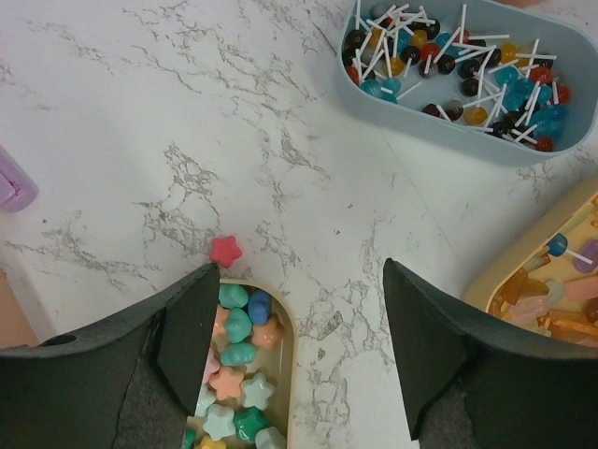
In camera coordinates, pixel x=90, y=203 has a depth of 0.28 m.
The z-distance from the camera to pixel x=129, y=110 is 0.29 m.
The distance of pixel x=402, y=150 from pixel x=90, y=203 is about 0.25 m.
